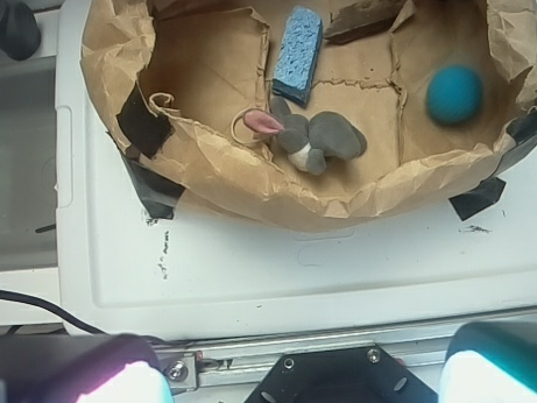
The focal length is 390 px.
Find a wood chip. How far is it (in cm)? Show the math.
Location: (364, 19)
Endpoints: (326, 31), (402, 7)
Apparent span = √((402 - 326)² + (31 - 7)²) = 80 px
Physical span ≈ 6.3 cm
Depth = focal length · physical span / apparent span = 390 · 6.3 / 80 = 30.7 cm
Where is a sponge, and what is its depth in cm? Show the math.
Location: (299, 54)
Endpoints: (287, 99), (309, 10)
Apparent span = √((309 - 287)² + (99 - 10)²) = 92 px
Physical span ≈ 7.2 cm
Depth = focal length · physical span / apparent span = 390 · 7.2 / 92 = 30.5 cm
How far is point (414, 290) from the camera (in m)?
0.284
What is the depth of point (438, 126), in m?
0.287
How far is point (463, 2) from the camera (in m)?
0.287
